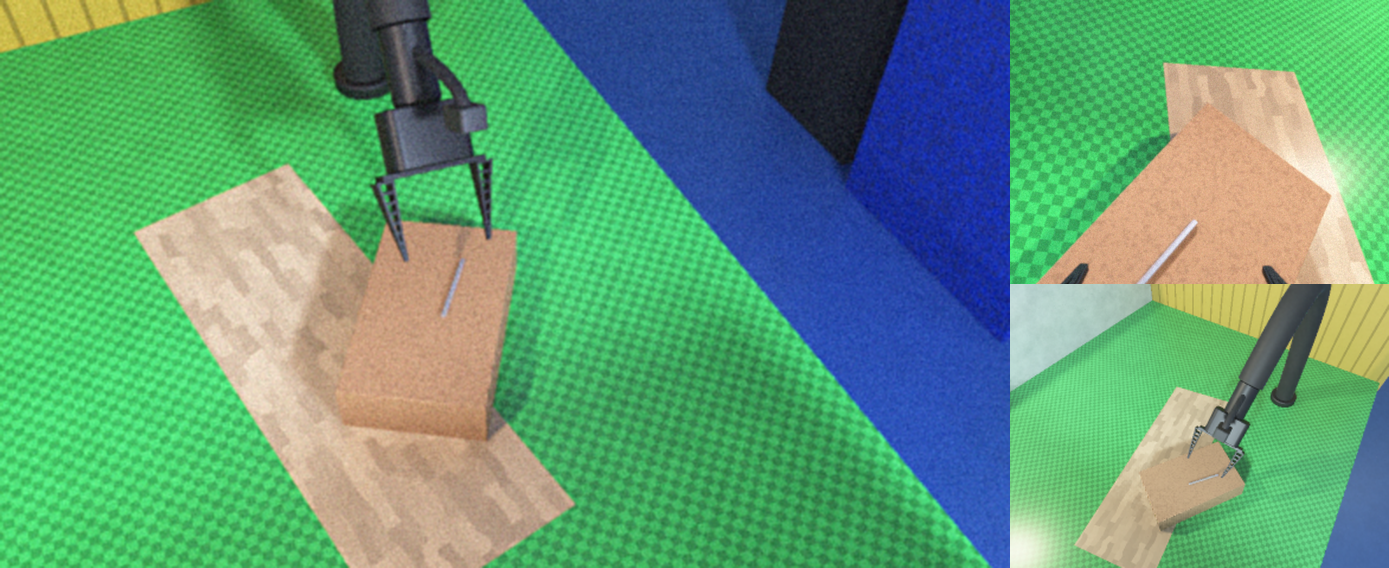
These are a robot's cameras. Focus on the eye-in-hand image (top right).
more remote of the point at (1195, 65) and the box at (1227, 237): The point at (1195, 65).
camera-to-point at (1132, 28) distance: 14.3 inches.
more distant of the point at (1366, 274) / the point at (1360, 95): The point at (1360, 95).
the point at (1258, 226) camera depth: 8.5 inches.
